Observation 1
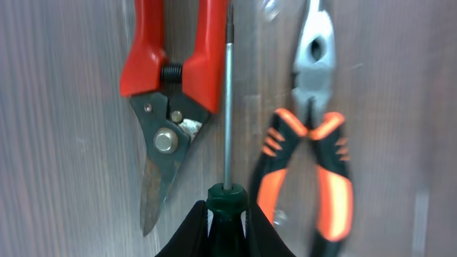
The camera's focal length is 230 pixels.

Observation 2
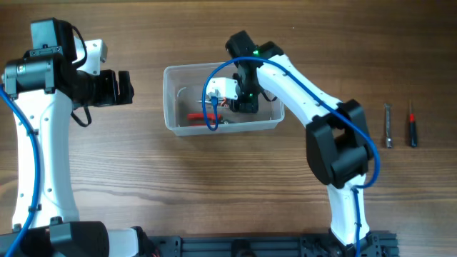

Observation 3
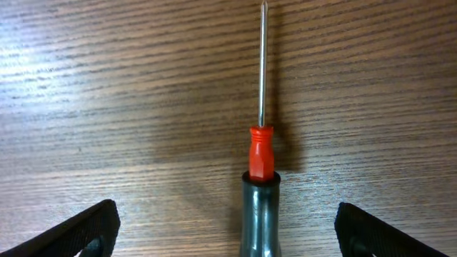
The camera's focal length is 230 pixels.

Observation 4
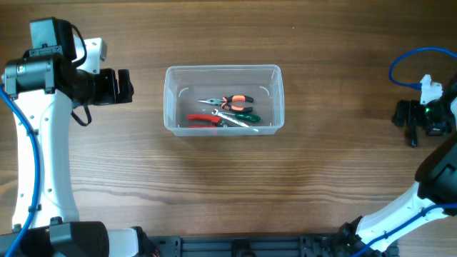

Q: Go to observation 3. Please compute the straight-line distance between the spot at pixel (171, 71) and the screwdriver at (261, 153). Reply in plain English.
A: Going straight from the spot at pixel (171, 71) to the screwdriver at (261, 153) covers 5.5 centimeters.
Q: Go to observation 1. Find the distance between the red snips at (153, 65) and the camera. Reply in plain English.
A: Seen from the camera, the red snips at (153, 65) lie at a depth of 10.6 centimeters.
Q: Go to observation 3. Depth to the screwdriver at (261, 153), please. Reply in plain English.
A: The distance from the camera to the screwdriver at (261, 153) comes out to 10.0 centimeters.
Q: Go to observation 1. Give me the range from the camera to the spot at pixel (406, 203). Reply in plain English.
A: The distance from the camera to the spot at pixel (406, 203) is 13.1 centimeters.
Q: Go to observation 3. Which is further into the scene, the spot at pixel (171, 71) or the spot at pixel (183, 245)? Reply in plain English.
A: Of the spot at pixel (171, 71) and the spot at pixel (183, 245), the one with the larger depth is the spot at pixel (183, 245).
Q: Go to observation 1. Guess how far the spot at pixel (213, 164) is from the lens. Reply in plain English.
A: Seen from the camera, the spot at pixel (213, 164) lies at a depth of 13.4 centimeters.
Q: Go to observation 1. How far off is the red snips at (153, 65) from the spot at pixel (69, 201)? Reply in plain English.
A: The distance separating the spot at pixel (69, 201) and the red snips at (153, 65) is roughly 10.8 centimeters.
